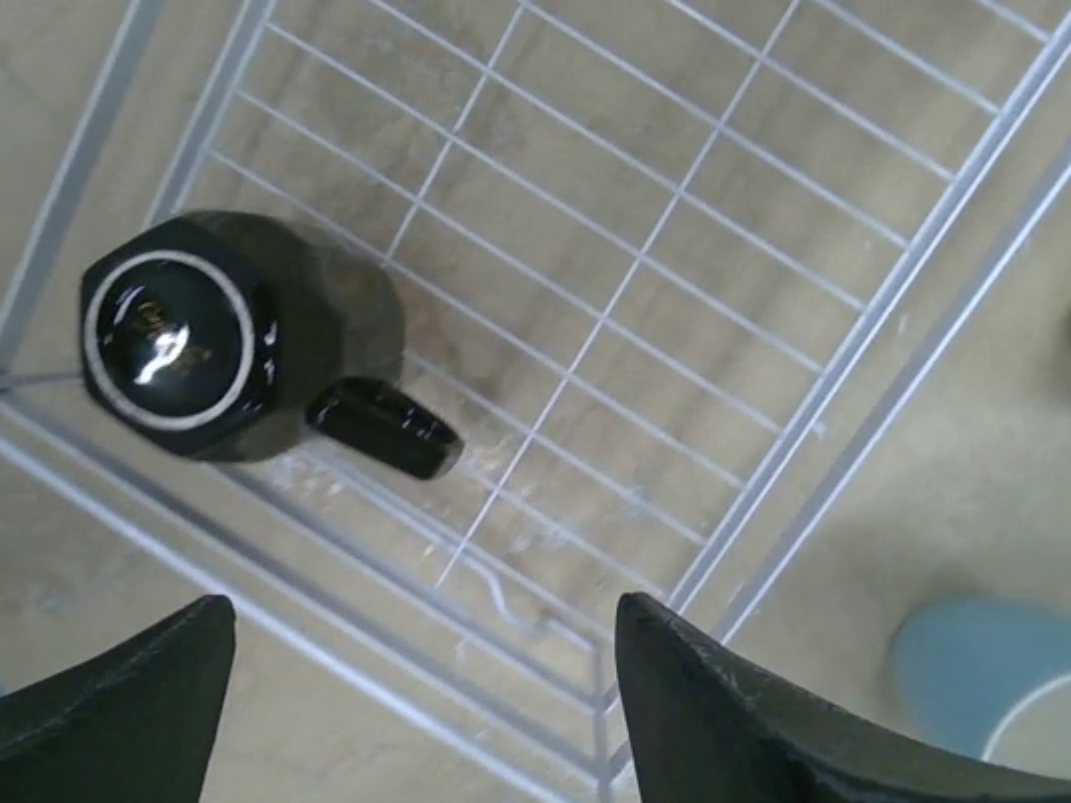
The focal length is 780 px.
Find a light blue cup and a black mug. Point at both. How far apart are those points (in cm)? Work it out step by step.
Light blue cup: pixel (973, 661), depth ≈ 28.2 cm
Black mug: pixel (237, 333), depth ≈ 20.2 cm
Gap across the image ≈ 26.7 cm
Depth gap = 28.2 - 20.2 = 8.0 cm
Total distance = √(gap across the image² + depth gap²) = √(26.7² + 8.0²) = 27.9 cm
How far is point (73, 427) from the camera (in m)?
0.383
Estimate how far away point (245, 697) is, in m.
0.401
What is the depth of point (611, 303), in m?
0.339
